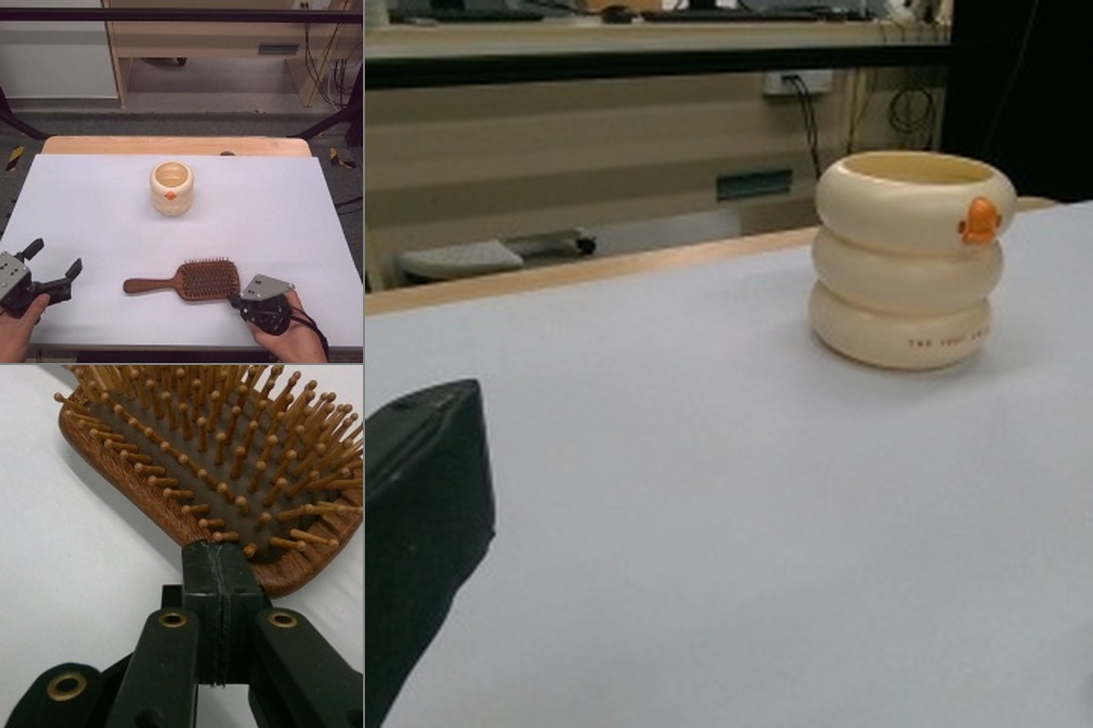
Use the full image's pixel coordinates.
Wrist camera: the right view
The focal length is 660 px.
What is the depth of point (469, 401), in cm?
8.5
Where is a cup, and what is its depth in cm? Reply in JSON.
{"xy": [909, 256], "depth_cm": 32.1}
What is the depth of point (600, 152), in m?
1.46
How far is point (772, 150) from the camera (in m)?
1.64
